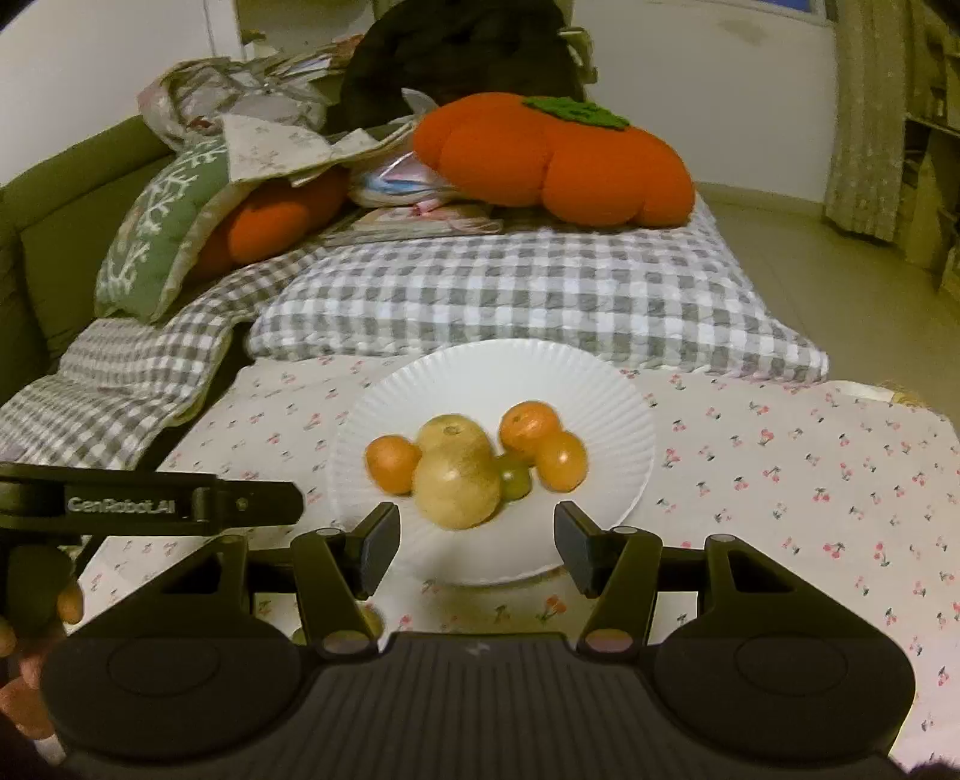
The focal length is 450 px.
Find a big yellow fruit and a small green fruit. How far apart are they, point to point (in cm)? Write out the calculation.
Big yellow fruit: at (456, 480), depth ≈ 23.7 cm
Small green fruit: at (514, 476), depth ≈ 26.5 cm
Gap in the image plane ≈ 3.3 cm
Depth gap = 26.5 − 23.7 = 2.8 cm
Total distance = √(gap in the image plane² + depth gap²) = √(3.3² + 2.8²) = 4.3 cm
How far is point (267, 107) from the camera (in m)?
0.763
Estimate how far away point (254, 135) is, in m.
0.493
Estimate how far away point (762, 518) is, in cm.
24.4
